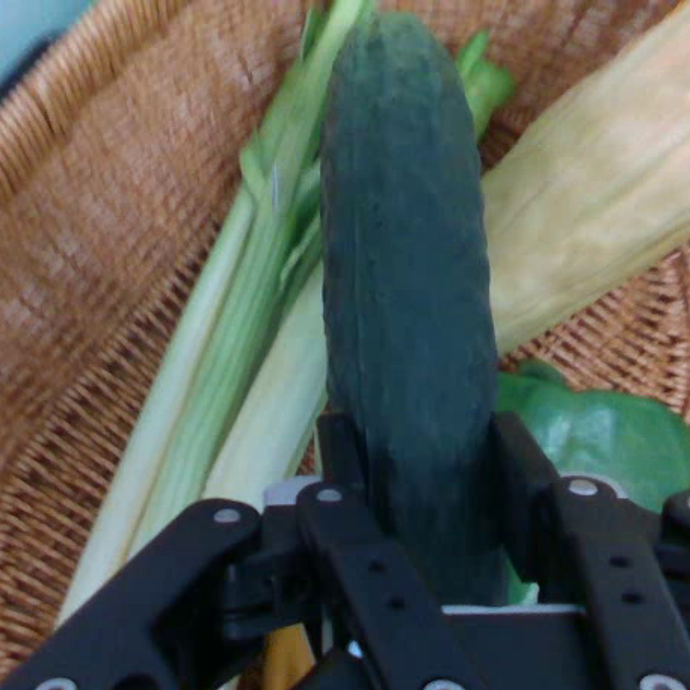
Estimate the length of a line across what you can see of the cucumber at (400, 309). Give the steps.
Actual span ≈ 3.2 cm
Edge pixels: (325, 315), (489, 304)
Span in pixels = sqrt((489 - 325)^2 + (315 - 304)^2) = 164 px
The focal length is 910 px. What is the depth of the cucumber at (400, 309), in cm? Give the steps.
Depth = focal length * actual span / span in pixels = 910 * 3.2 / 164 = 17.8 cm
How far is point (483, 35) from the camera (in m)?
0.31
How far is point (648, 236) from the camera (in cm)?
24.6
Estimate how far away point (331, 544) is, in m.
0.12
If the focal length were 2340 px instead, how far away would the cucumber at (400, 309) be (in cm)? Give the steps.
Depth = focal length * actual span / span in pixels = 2340 * 3.2 / 164 = 45.7 cm
